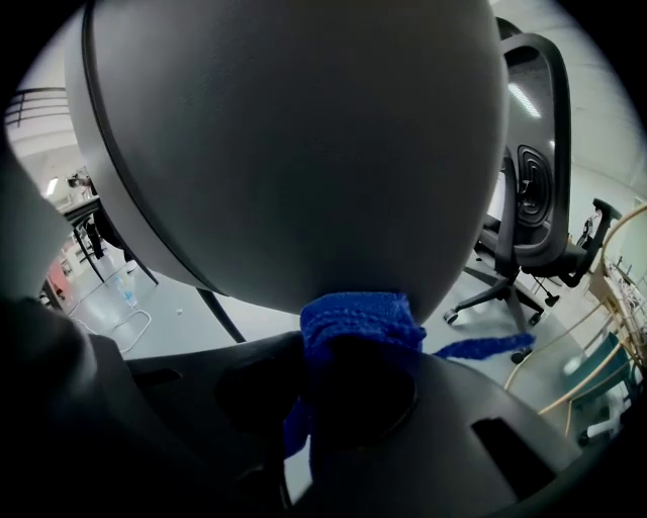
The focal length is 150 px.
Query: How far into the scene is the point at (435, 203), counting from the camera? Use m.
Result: 0.135
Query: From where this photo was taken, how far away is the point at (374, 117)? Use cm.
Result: 11.5
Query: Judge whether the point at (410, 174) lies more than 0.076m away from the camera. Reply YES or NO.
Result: YES.
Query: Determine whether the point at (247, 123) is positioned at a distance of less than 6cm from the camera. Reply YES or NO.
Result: NO.
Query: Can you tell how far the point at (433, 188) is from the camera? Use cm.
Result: 13.0
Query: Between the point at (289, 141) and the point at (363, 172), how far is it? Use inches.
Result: 3.0
